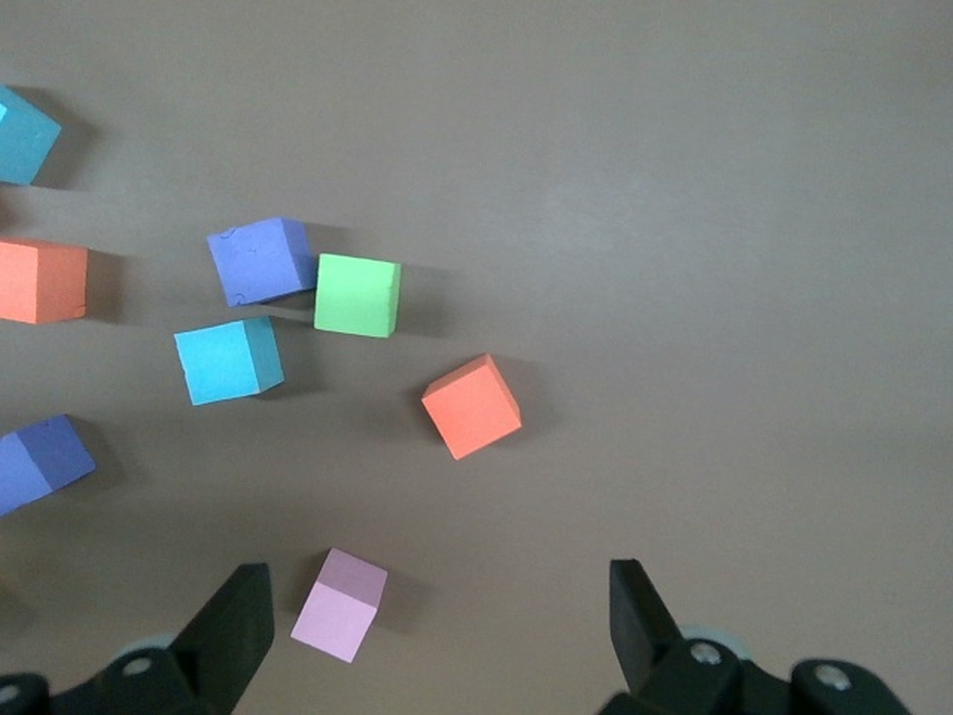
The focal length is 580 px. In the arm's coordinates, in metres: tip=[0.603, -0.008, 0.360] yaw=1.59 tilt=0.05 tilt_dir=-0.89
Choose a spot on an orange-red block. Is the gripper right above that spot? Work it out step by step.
Orange-red block: at (471, 405)
Where the gripper would land: (478, 378)
Offset right in the picture ≈ -0.005 m
Offset up in the picture ≈ -0.023 m
Picture right, in the arm's axes = (cos(yaw), sin(yaw)) = (cos(1.59), sin(1.59)) = (-0.019, 1.000)
Picture up, in the arm's axes = (-sin(yaw), cos(yaw)) = (-1.000, -0.019)
Move = offset right × picture right + offset up × picture up = -0.005 × (-0.019, 1.000) + (-0.023) × (-1.000, -0.019) = (0.023, -0.005) m
New position = tip + move = (0.603, -0.008) + (0.023, -0.005) = (0.626, -0.013) m
Distance to move = √(0.023² + (-0.005)²) = 0.024 m
Lined up (within 0.02 m)? 0.024 ≥ 0.02, so no
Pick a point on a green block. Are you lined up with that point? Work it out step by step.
Green block: at (359, 289)
Where the gripper would land: (478, 378)
Offset right in the picture ≈ -0.092 m
Offset up in the picture ≈ 0.072 m
Picture right, in the arm's axes = (cos(yaw), sin(yaw)) = (cos(1.59), sin(1.59)) = (-0.019, 1.000)
Picture up, in the arm's axes = (-sin(yaw), cos(yaw)) = (-1.000, -0.019)
Move = offset right × picture right + offset up × picture up = -0.092 × (-0.019, 1.000) + 0.072 × (-1.000, -0.019) = (-0.070, -0.093) m
New position = tip + move = (0.603, -0.008) + (-0.070, -0.093) = (0.533, -0.101) m
Distance to move = √((-0.070)² + (-0.093)²) = 0.116 m
Lined up (within 0.02 m)? 0.116 ≥ 0.02, so no
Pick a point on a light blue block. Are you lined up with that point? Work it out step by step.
Light blue block: at (230, 361)
Where the gripper would land: (478, 378)
Offset right in the picture ≈ -0.201 m
Offset up in the picture ≈ 0.016 m
Picture right, in the arm's axes = (cos(yaw), sin(yaw)) = (cos(1.59), sin(1.59)) = (-0.019, 1.000)
Picture up, in the arm's axes = (-sin(yaw), cos(yaw)) = (-1.000, -0.019)
Move = offset right × picture right + offset up × picture up = -0.201 × (-0.019, 1.000) + 0.016 × (-1.000, -0.019) = (-0.012, -0.201) m
New position = tip + move = (0.603, -0.008) + (-0.012, -0.201) = (0.591, -0.209) m
Distance to move = √((-0.012)² + (-0.201)²) = 0.201 m
Lined up (within 0.02 m)? 0.201 ≥ 0.02, so no
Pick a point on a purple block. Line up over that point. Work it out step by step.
Purple block: at (265, 261)
Where the gripper would land: (478, 378)
Offset right in the picture ≈ -0.166 m
Offset up in the picture ≈ 0.095 m
Picture right, in the arm's axes = (cos(yaw), sin(yaw)) = (cos(1.59), sin(1.59)) = (-0.019, 1.000)
Picture up, in the arm's axes = (-sin(yaw), cos(yaw)) = (-1.000, -0.019)
Move = offset right × picture right + offset up × picture up = -0.166 × (-0.019, 1.000) + 0.095 × (-1.000, -0.019) = (-0.092, -0.168) m
New position = tip + move = (0.603, -0.008) + (-0.092, -0.168) = (0.511, -0.176) m
Distance to move = √((-0.092)² + (-0.168)²) = 0.192 m
Lined up before the move (within 0.02 m)? 0.192 ≥ 0.02, so no
